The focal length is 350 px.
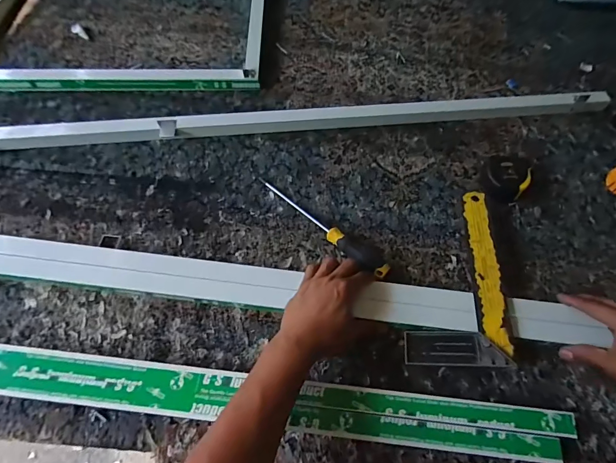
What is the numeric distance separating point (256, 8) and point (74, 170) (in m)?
0.469

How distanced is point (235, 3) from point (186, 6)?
10.5 centimetres

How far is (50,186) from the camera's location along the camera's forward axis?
58.4 cm

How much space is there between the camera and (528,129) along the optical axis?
604 mm

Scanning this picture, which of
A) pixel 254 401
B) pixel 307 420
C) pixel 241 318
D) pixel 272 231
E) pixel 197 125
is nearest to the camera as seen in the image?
pixel 254 401

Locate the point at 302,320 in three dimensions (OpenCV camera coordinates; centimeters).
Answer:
(-0.4, 9.7, 38.9)

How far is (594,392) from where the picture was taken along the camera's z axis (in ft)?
1.329

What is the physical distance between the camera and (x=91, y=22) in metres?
0.772

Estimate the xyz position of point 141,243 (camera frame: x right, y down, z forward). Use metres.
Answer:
(-0.233, 0.017, 0.530)

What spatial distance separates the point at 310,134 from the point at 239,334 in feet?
1.128

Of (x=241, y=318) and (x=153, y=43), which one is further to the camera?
(x=153, y=43)

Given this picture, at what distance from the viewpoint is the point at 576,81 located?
662 millimetres

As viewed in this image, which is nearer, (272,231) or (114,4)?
(272,231)

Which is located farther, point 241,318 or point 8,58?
point 8,58

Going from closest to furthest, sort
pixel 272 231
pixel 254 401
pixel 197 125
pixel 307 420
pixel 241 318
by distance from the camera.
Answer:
pixel 254 401
pixel 307 420
pixel 241 318
pixel 272 231
pixel 197 125

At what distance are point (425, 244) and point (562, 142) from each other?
328 millimetres

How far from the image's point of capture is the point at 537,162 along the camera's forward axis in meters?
0.562

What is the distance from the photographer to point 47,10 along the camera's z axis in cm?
79.9

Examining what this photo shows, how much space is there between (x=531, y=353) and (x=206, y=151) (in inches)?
22.23

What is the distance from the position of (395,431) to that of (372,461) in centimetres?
4.6

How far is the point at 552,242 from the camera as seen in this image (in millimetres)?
498

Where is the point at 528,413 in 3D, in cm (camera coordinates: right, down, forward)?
(24.6, 20.2, 37.3)

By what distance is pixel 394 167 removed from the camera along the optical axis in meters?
0.577
